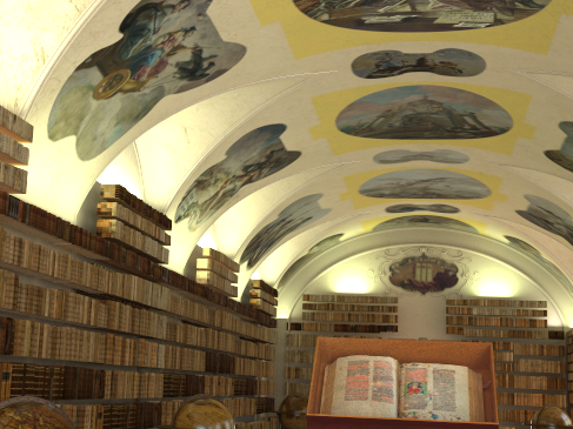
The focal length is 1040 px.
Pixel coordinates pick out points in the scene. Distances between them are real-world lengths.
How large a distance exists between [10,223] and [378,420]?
7.84 meters

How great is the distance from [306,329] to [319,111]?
17.1 m

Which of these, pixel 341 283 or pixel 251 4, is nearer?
pixel 251 4

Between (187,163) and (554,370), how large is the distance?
19791 millimetres

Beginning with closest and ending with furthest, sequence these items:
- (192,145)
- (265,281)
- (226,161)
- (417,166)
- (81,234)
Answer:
(81,234), (192,145), (226,161), (417,166), (265,281)

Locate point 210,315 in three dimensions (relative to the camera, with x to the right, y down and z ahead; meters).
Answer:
(-1.85, 2.43, 25.14)

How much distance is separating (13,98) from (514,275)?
26955 millimetres

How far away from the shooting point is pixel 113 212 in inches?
686

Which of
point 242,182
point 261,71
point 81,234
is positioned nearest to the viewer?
point 81,234

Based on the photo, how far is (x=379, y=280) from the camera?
38343 millimetres

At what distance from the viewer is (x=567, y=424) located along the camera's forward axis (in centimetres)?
2419

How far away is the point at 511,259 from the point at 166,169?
779 inches

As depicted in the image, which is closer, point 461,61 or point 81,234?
point 81,234

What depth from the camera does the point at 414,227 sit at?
38.4 metres

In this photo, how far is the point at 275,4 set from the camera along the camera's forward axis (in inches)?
612

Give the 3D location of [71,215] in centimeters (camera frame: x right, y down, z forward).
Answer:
(-350, 2, 1679)

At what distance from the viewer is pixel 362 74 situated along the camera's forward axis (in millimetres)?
19755

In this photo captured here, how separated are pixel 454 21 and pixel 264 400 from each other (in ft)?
63.6

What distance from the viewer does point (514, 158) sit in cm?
2535

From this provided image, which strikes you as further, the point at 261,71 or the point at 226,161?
the point at 226,161

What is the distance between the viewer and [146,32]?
14624 mm

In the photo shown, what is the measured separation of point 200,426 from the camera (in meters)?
14.2

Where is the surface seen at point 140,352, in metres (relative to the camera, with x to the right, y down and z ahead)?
(-2.66, 2.51, 19.01)
